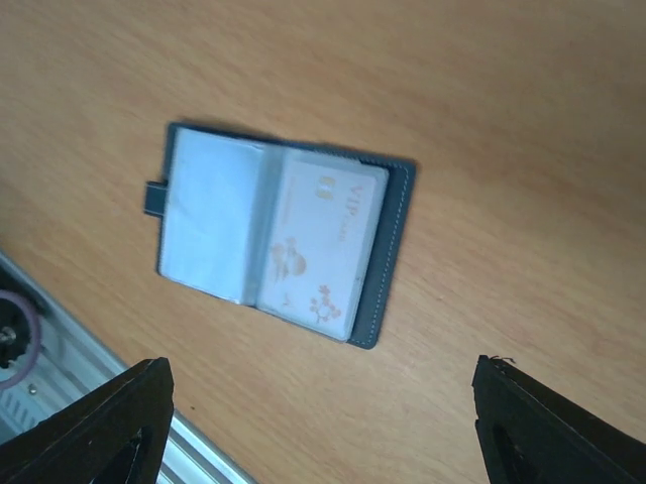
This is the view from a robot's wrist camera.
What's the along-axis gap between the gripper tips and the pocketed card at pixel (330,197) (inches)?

About 5.1 in.

